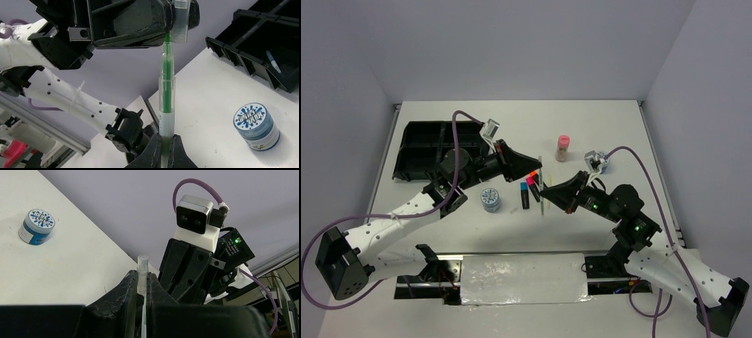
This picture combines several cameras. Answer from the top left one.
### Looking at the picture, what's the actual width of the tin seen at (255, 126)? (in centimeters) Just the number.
6.2

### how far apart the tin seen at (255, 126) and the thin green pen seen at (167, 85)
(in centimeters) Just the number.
28.8

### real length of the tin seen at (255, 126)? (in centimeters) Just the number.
9.2

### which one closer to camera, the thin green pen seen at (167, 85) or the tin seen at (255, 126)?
thin green pen

